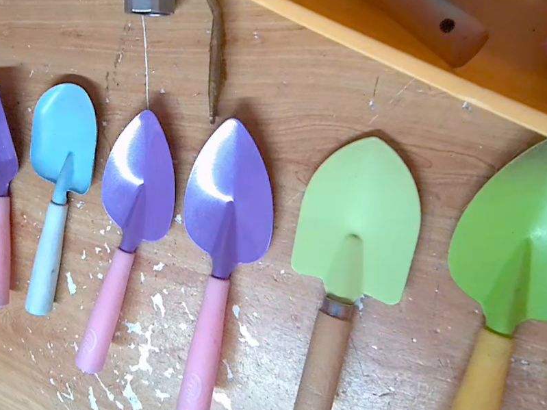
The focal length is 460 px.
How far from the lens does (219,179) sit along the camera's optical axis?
1.107 ft

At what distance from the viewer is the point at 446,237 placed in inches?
12.31

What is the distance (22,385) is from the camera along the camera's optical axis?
1.478 ft

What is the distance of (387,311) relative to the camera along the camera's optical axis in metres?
0.330

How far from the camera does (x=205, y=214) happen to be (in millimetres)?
350

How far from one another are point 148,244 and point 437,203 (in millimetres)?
215

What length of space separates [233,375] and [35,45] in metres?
0.318

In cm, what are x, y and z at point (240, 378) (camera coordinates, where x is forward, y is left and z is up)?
(37.1, 3.0, -12.6)

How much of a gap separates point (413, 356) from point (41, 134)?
0.333 meters

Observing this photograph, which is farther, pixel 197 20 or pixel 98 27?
pixel 98 27

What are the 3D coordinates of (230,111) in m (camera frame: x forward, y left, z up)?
(0.337, 0.034, 0.065)

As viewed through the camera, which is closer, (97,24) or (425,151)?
(425,151)

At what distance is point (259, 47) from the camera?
1.062 feet

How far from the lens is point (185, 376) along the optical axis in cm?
35.0

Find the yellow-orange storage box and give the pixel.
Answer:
(370, 24)

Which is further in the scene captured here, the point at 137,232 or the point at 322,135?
the point at 137,232

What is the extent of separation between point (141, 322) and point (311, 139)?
0.207 m

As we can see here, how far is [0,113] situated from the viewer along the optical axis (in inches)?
14.67
